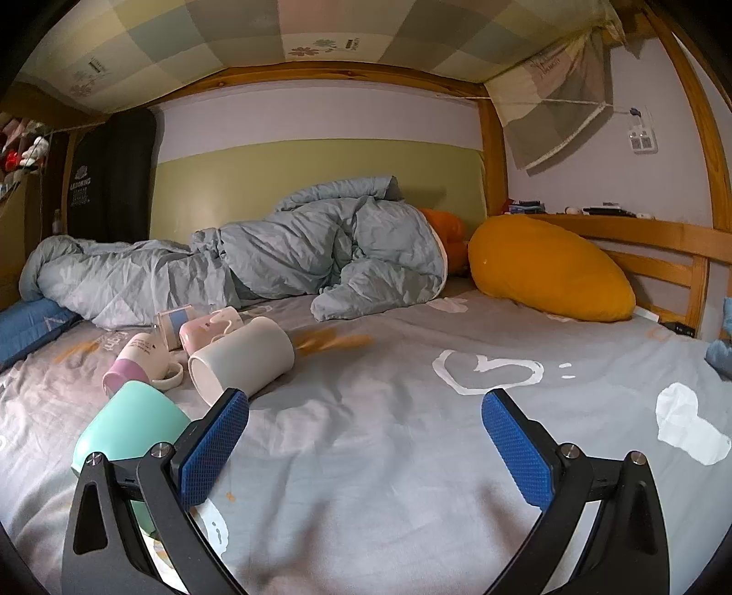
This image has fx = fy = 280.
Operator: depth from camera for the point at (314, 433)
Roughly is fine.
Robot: 23 cm
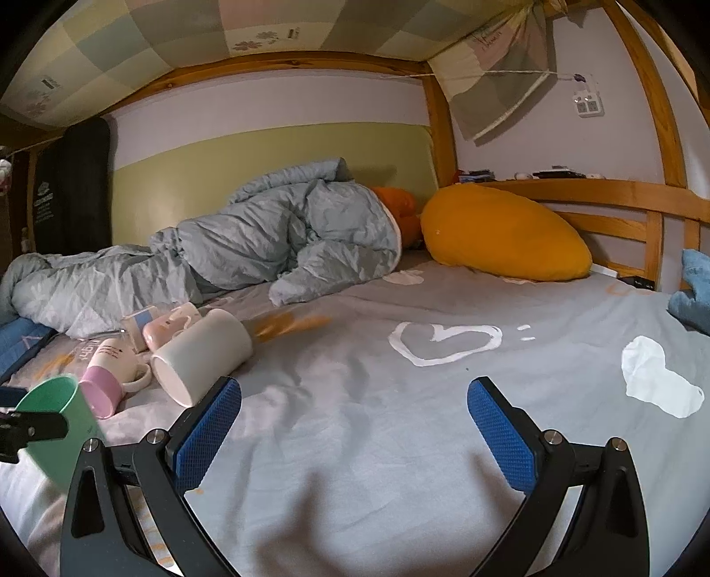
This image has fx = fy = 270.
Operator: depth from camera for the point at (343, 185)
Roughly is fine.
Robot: 81 cm
